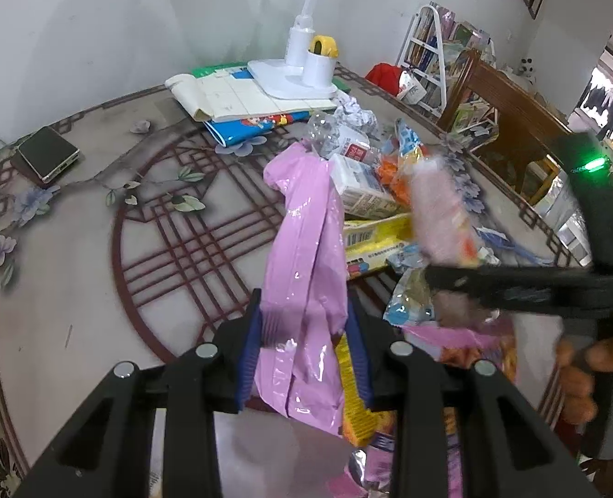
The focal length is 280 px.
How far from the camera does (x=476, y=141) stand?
117.5 centimetres

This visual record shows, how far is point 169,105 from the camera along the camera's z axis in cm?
41.9

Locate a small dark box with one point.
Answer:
(48,155)

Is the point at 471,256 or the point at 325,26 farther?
the point at 325,26

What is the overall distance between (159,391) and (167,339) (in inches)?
6.92

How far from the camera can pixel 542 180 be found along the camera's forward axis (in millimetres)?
1322

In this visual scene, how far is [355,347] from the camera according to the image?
93 mm

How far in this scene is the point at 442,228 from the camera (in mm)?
184

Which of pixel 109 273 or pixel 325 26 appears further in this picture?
pixel 325 26

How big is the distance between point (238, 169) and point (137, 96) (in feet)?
1.056

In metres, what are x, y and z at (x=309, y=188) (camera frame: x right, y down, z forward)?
(0.002, -0.026, 0.122)

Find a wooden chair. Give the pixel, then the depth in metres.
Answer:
(501, 116), 0.474 metres

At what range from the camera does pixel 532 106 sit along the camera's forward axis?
406 mm

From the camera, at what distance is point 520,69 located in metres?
2.006

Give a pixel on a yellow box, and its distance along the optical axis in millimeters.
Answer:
(377, 238), 284 millimeters

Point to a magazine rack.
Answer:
(437,51)

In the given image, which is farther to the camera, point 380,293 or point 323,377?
point 380,293

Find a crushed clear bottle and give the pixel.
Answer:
(331, 134)

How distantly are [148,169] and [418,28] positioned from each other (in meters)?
1.031

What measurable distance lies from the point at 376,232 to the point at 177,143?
304mm

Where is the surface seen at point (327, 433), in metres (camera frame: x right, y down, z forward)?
(0.017, 0.154, 0.199)

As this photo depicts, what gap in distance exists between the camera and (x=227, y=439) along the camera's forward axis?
18.2cm

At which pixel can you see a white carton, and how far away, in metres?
(363, 187), 0.285 metres
